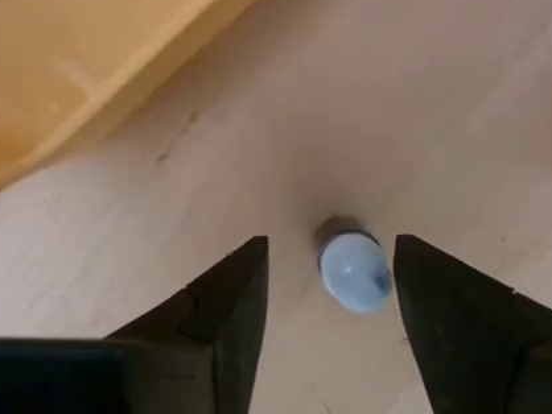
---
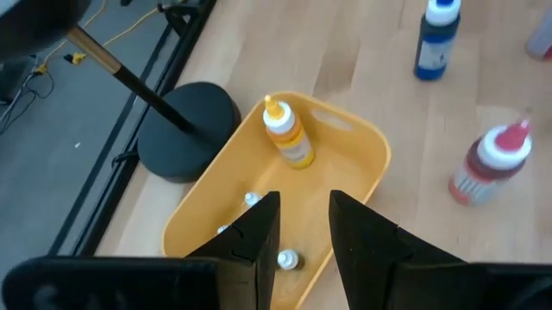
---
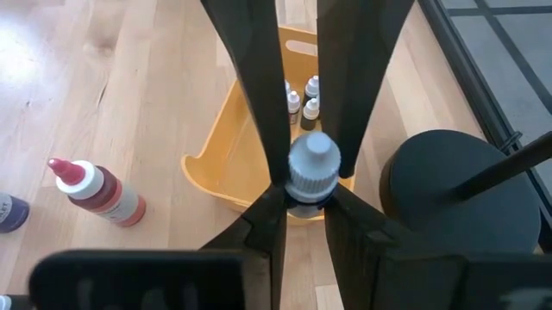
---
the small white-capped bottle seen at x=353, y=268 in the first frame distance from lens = 10.8 centimeters.
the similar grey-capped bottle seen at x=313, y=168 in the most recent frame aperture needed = 1.4 centimeters.
